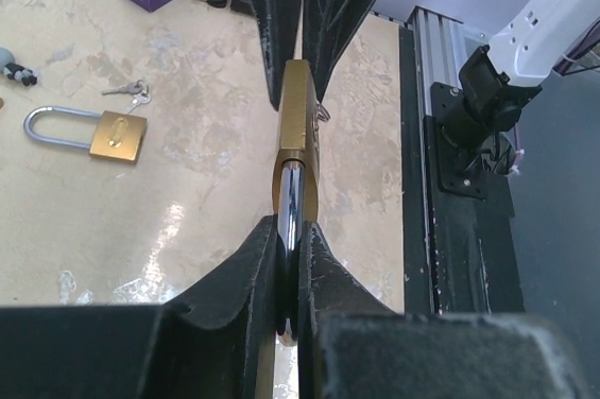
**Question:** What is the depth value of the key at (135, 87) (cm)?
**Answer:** Roughly 49.0 cm.

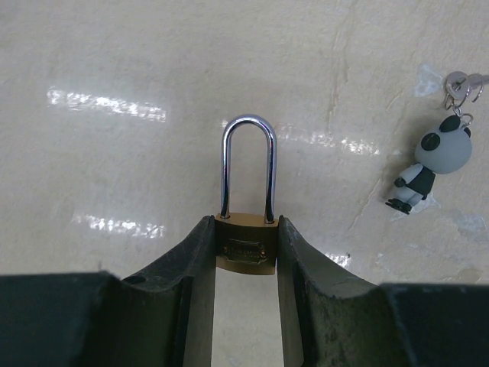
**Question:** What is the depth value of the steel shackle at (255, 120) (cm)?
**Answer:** Roughly 14.1 cm.

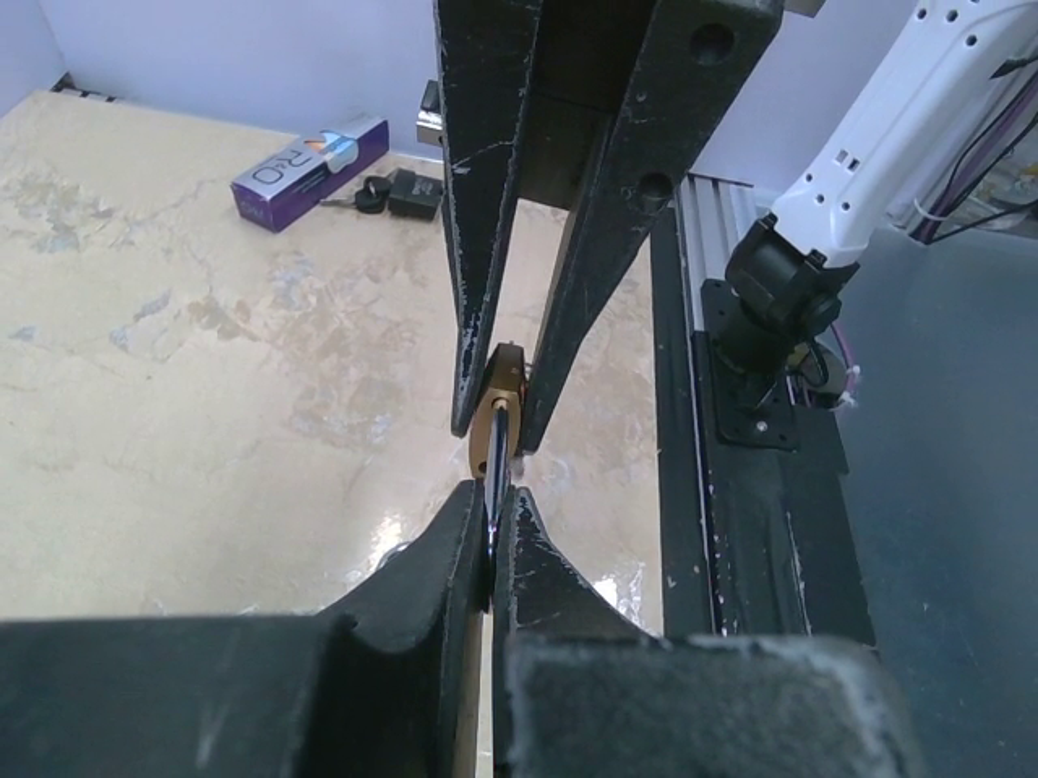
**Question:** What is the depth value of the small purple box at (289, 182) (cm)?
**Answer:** Roughly 60.0 cm.

